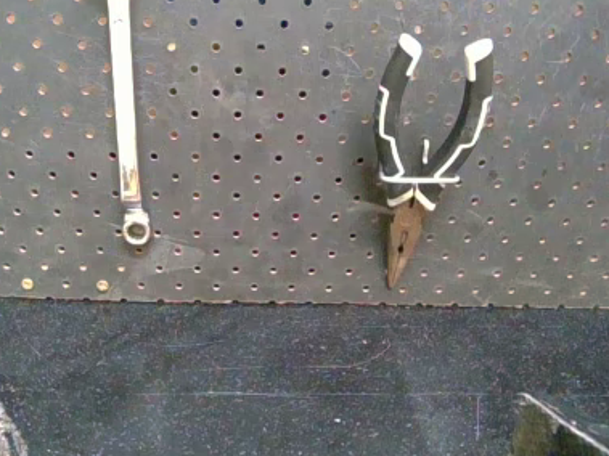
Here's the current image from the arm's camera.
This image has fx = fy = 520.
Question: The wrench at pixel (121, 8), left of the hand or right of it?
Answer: Left.

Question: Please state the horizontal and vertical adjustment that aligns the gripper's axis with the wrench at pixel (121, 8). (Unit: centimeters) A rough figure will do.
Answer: Left 9 cm and up 6 cm.

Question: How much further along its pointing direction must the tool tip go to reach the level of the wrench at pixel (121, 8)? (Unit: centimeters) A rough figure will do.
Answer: 24 cm.

